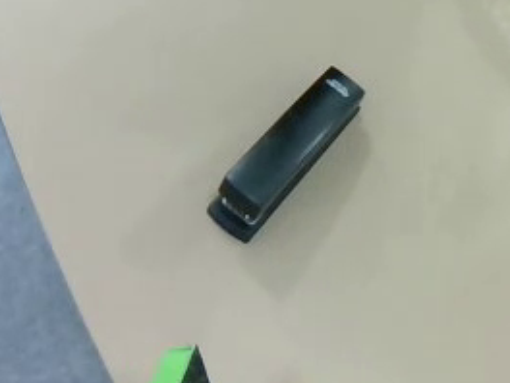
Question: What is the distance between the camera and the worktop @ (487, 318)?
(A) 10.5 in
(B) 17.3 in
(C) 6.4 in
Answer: B

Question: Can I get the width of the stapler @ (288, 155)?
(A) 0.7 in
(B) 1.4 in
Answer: B

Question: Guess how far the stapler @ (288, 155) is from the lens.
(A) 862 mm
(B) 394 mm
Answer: B

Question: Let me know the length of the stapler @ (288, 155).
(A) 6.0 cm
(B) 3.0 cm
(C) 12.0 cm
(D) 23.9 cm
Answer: C

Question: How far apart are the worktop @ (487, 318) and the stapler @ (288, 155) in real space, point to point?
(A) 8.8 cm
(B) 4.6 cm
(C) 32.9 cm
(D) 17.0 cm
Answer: D

